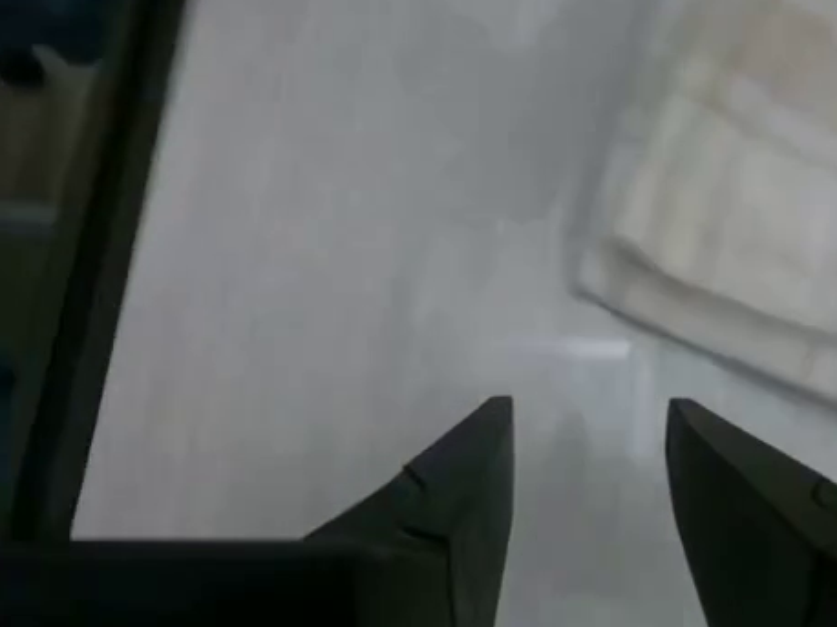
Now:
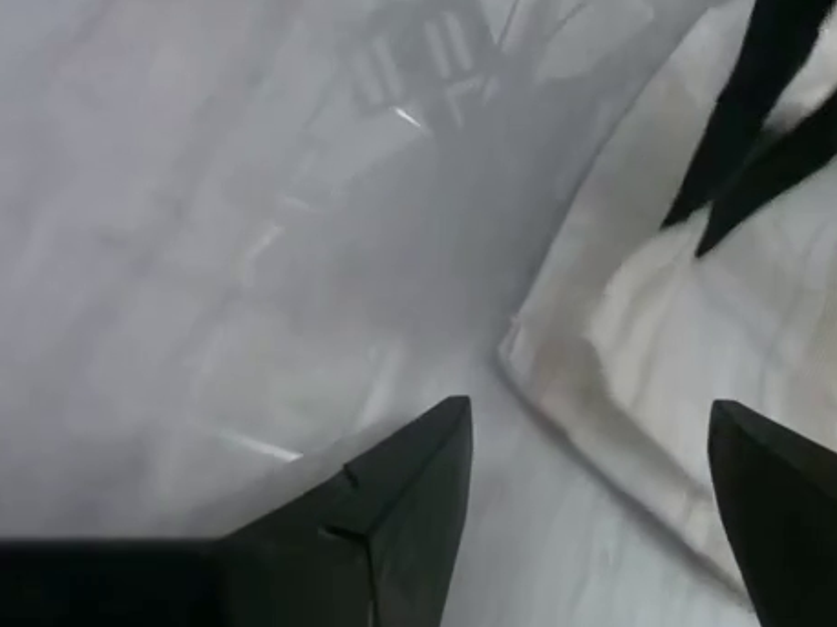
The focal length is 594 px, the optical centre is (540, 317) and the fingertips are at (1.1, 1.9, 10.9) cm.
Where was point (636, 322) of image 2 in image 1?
[677, 198]
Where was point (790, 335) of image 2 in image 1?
out of view
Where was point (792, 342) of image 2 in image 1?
out of view
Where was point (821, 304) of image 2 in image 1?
out of view
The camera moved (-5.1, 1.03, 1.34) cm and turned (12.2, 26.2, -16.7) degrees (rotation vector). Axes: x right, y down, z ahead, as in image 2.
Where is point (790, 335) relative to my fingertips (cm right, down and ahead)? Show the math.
Same point in image 1: out of view, so can't triangulate
Depth ≈ 17.5 cm
Right of the camera = (x - centre x) · depth / focal length = (790 - 540) · 17.5 / 594 = 7.4 cm
Down from the camera = (y - centre y) · depth / focal length = (335 - 317) · 17.5 / 594 = 0.5 cm
From the fingertips = (right, down, depth) - fingertips = (7.4, 0.5, 17.5) - (1.1, 1.9, 10.9) = (6.3, -1.4, 6.6) cm
If I closed now, would that point be between the fingertips? no
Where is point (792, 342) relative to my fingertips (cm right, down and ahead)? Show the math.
Same point in image 1: out of view, so can't triangulate
Depth ≈ 17.5 cm
Right of the camera = (x - centre x) · depth / focal length = (792 - 540) · 17.5 / 594 = 7.4 cm
Down from the camera = (y - centre y) · depth / focal length = (342 - 317) · 17.5 / 594 = 0.7 cm
From the fingertips = (right, down, depth) - fingertips = (7.4, 0.7, 17.5) - (1.1, 1.9, 10.9) = (6.3, -1.2, 6.6) cm
If I closed now, would that point be between the fingertips? no
